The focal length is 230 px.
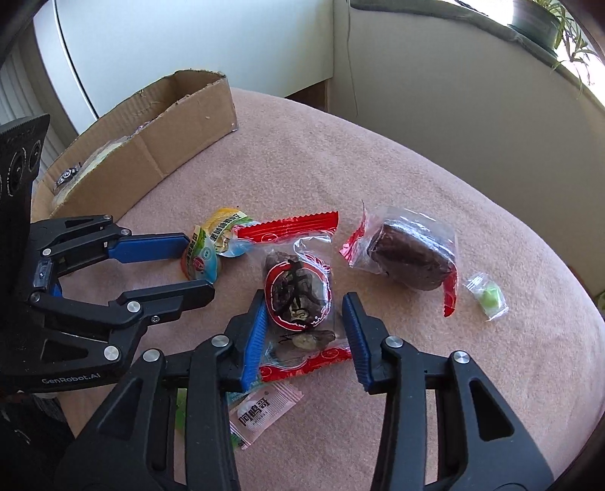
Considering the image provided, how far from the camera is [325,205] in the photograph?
0.163m

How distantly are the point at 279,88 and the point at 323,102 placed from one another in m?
0.238

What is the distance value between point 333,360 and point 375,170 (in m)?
0.145

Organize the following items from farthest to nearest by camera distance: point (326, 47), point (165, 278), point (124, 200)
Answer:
point (326, 47), point (124, 200), point (165, 278)

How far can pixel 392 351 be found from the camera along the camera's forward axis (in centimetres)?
7.0

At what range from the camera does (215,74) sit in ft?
0.617

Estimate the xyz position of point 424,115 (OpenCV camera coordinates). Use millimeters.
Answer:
(307, -309, 473)

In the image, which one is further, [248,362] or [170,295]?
[170,295]

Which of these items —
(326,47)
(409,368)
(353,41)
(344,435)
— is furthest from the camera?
(326,47)

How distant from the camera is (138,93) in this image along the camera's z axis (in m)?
0.221

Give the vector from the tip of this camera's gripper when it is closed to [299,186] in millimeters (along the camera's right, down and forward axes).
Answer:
(-4, -75, 45)

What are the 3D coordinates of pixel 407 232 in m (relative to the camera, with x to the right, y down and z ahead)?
(0.052, -0.002, 0.109)

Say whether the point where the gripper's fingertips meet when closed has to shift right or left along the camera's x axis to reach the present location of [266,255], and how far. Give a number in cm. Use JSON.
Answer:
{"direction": "left", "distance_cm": 1.9}

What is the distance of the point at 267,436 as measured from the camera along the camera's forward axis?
0.088 meters

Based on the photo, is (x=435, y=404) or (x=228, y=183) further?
(x=228, y=183)

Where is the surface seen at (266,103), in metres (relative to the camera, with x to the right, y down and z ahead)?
(-0.046, -0.167, 0.252)

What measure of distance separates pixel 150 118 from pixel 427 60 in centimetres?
57.3

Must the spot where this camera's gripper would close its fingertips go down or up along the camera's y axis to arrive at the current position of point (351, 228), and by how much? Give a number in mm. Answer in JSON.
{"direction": "up", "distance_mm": 42}

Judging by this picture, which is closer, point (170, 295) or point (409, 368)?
point (409, 368)

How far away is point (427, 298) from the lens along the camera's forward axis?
0.123 m

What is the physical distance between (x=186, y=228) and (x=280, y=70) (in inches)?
19.55

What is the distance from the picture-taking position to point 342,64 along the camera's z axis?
52.5 centimetres

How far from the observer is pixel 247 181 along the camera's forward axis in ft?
0.590

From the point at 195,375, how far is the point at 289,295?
0.055 metres

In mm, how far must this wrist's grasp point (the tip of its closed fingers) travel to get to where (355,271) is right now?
35

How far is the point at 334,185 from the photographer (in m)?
0.173

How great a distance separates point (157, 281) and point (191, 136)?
135mm
